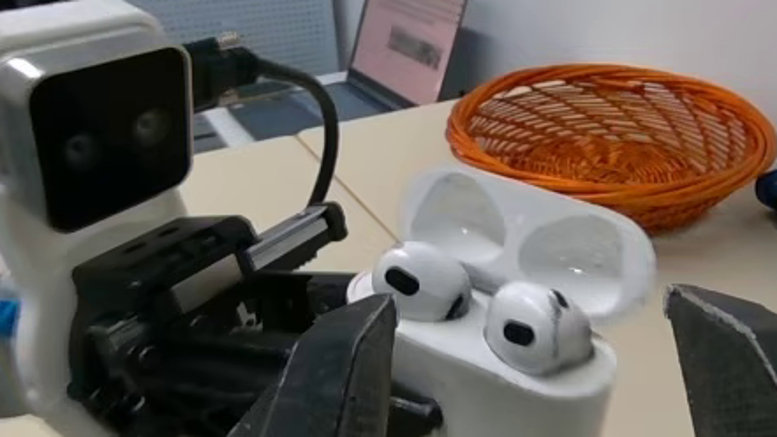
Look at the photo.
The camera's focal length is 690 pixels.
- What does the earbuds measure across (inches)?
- Around 0.8 inches
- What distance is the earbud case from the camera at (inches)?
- Around 5.1 inches
